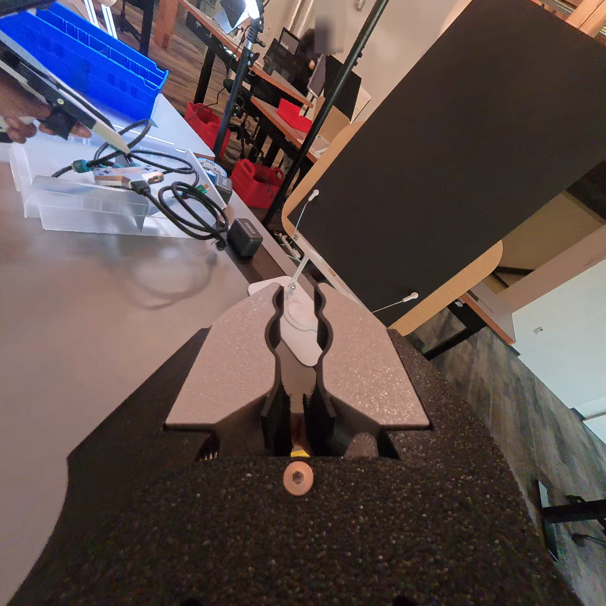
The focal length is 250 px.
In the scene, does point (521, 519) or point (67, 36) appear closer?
point (521, 519)

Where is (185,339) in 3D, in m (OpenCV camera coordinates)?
(-0.189, 0.059, 0.409)

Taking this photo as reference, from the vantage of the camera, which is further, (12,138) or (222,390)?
(12,138)

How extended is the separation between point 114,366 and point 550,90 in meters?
0.680

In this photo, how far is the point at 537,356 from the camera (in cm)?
372.3

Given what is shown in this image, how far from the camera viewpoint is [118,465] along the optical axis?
0.055m

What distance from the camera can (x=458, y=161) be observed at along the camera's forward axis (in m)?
0.380

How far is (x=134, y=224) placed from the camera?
0.463m

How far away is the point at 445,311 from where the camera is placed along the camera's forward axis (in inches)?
133.76

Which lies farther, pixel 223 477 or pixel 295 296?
pixel 295 296

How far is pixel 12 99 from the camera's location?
294 millimetres

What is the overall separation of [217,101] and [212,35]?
5.615 feet

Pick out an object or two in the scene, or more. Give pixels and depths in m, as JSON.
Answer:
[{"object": "blue bin", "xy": [98, 65], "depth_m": 0.587}, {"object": "switch", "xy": [121, 177], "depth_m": 0.405}]

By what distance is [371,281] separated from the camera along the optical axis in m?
0.443

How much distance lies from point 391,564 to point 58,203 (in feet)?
1.718

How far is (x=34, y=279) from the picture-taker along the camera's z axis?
0.345 m

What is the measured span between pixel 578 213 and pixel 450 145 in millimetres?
6548

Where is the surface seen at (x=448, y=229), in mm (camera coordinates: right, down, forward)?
(224, -113, 391)
